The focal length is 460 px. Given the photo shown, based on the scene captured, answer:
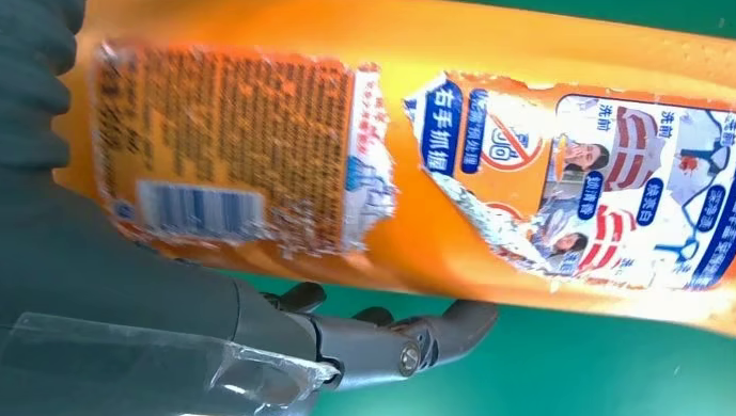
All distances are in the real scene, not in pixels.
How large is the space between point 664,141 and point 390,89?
0.069m

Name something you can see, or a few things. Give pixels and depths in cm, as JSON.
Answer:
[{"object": "torn back label", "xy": [240, 150], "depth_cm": 11.7}]

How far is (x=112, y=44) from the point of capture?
115 millimetres

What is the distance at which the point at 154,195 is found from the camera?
12.3 centimetres

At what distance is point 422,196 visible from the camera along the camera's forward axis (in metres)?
0.120

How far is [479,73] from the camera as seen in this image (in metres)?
0.111

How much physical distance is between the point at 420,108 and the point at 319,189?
3.3 cm

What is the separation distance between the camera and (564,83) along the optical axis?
111mm

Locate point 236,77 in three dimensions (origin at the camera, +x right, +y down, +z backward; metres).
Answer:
(-0.032, -0.032, -0.114)

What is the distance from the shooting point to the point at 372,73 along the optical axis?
0.112 metres

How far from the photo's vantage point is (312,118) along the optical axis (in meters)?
0.115

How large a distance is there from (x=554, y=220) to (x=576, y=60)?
0.133 feet

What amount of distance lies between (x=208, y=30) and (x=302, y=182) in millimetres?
45

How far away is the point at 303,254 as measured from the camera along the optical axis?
0.427 ft

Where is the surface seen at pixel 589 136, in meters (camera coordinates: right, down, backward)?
(0.055, -0.018, -0.111)
